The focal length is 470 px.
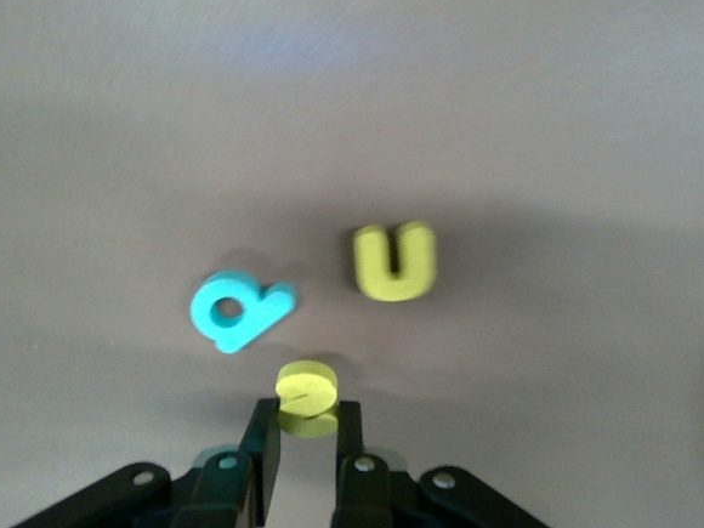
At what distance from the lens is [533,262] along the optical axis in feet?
0.518

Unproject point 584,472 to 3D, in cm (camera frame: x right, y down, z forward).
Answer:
(9.1, 8.2, 18.6)

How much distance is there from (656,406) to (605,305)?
0.159 ft

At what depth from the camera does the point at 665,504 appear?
191 millimetres

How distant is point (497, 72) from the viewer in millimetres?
139

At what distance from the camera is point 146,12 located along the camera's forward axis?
5.22 inches

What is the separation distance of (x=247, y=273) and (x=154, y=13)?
8.2cm

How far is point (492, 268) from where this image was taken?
15.8 centimetres

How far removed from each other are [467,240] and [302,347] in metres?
0.068

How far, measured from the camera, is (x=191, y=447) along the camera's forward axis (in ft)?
0.591

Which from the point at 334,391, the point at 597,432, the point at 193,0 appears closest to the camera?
the point at 193,0

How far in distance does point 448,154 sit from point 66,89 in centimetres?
11.8

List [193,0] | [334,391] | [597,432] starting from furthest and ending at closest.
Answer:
1. [597,432]
2. [334,391]
3. [193,0]

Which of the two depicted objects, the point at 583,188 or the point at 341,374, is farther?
the point at 341,374

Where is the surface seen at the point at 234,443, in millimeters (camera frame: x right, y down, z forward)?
(-45, 69, 178)

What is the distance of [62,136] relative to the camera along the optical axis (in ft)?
0.469

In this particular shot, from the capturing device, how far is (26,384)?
0.559 feet

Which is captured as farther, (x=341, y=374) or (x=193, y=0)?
(x=341, y=374)

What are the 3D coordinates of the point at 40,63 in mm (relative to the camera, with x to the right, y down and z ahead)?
(-93, -60, 136)

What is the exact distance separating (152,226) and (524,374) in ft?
0.459

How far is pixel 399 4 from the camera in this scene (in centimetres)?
13.3
